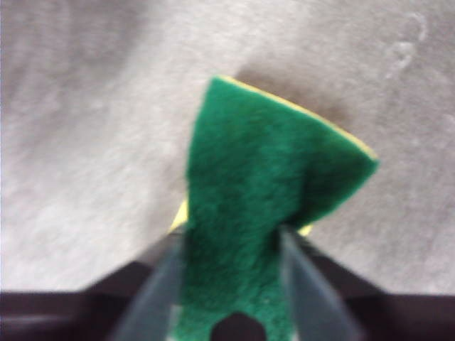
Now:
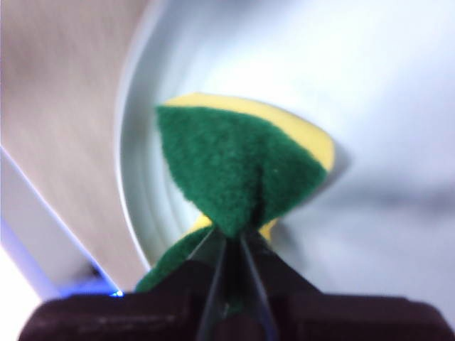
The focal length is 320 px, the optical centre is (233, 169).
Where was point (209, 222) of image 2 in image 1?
moved
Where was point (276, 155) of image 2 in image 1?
moved
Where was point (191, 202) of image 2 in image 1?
moved
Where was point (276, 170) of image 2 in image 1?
moved
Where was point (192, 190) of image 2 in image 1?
moved
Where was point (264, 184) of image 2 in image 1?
moved
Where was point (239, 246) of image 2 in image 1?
on the gripper
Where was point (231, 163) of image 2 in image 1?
moved
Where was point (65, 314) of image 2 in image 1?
on the gripper
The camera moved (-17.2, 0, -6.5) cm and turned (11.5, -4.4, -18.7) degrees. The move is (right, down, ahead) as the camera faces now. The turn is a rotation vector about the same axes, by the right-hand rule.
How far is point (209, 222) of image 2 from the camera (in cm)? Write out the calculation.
Same point in image 1: it moved, so can't triangulate
Depth by eye ≈ 14.5 cm
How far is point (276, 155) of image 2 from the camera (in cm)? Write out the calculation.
Same point in image 1: it moved, so can't triangulate
Depth by eye ≈ 14.6 cm
